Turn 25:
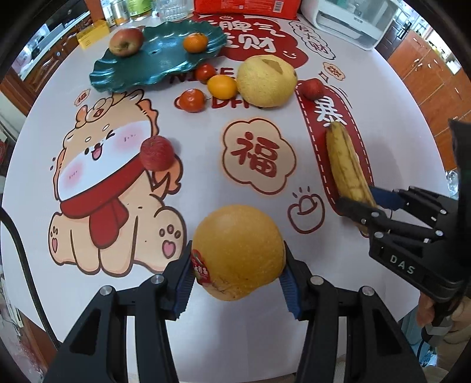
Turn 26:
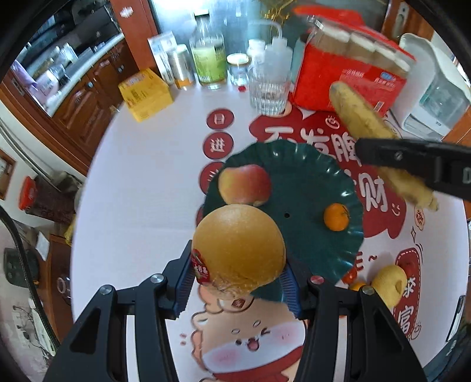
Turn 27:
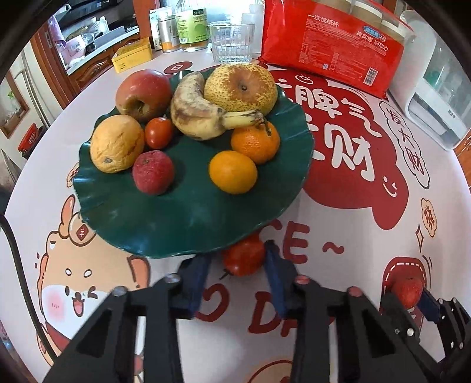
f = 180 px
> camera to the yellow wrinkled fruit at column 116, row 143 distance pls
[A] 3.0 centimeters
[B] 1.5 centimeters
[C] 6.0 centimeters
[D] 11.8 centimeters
[D] 11.8 centimeters
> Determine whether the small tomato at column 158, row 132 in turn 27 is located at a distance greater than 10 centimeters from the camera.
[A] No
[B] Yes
[B] Yes
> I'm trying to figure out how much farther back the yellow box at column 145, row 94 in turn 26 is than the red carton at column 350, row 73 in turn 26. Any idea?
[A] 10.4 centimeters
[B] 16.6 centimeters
[A] 10.4 centimeters
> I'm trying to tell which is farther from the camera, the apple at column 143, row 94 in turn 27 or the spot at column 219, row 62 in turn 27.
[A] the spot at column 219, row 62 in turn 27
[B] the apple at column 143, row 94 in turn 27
[A] the spot at column 219, row 62 in turn 27
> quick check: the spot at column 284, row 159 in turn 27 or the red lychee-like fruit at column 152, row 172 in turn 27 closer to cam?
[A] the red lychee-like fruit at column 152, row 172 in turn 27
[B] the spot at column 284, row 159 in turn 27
[A] the red lychee-like fruit at column 152, row 172 in turn 27
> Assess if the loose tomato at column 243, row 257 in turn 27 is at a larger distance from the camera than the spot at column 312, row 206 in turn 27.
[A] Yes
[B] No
[B] No
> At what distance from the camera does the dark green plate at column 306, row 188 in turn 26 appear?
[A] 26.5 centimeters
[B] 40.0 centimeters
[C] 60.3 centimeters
[A] 26.5 centimeters
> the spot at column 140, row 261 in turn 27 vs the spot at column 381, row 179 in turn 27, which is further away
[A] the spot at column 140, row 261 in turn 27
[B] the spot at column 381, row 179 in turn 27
[B] the spot at column 381, row 179 in turn 27
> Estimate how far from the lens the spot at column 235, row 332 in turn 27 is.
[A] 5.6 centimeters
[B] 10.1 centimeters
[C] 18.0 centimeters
[B] 10.1 centimeters
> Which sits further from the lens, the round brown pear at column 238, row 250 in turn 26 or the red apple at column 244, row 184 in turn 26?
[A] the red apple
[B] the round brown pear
[A] the red apple
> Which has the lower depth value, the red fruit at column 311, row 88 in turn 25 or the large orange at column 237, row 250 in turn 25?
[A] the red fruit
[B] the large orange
[B] the large orange
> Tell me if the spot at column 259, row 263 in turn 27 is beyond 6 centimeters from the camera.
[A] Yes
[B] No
[A] Yes
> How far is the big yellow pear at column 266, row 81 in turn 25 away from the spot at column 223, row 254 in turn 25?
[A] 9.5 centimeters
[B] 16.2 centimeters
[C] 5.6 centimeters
[B] 16.2 centimeters
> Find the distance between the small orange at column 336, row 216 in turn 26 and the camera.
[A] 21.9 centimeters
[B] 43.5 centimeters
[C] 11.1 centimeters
[A] 21.9 centimeters
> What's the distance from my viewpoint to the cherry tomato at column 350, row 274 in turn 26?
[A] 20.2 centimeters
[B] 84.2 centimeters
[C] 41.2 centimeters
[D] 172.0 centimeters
[A] 20.2 centimeters
